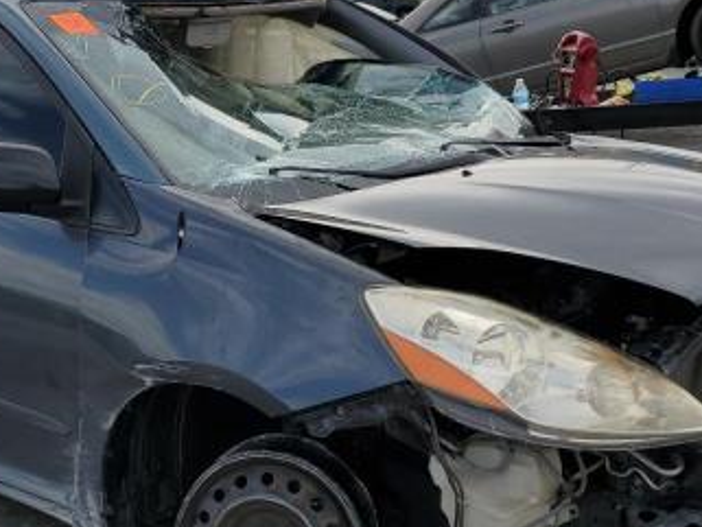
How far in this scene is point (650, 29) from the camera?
10.5 metres

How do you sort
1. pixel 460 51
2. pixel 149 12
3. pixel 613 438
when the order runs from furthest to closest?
1. pixel 460 51
2. pixel 149 12
3. pixel 613 438

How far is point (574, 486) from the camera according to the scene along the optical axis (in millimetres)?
2622

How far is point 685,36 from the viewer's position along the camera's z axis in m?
10.6

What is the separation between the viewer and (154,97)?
127 inches

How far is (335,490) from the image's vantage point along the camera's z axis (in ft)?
8.94

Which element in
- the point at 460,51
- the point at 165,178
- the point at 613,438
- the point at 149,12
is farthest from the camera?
the point at 460,51

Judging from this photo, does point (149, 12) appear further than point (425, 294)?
Yes

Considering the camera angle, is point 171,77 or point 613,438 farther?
point 171,77

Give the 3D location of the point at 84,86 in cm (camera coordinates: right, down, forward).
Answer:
(-73, -48, 311)

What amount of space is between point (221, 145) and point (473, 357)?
107 cm

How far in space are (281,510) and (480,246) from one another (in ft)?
2.61

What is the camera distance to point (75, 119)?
3.07m

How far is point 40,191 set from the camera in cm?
291

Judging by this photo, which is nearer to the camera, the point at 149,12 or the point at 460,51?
the point at 149,12

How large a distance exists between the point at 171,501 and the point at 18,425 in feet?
1.60

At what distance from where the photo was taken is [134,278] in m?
2.91

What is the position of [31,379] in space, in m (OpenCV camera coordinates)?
(-0.88, 0.32, 3.13)

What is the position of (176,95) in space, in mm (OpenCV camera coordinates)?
(-507, -488, 3316)

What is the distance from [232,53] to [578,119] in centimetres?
264

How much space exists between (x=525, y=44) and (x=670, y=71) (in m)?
2.44

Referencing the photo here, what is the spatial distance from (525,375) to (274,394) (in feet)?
1.90

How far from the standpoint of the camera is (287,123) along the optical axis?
3.55 m
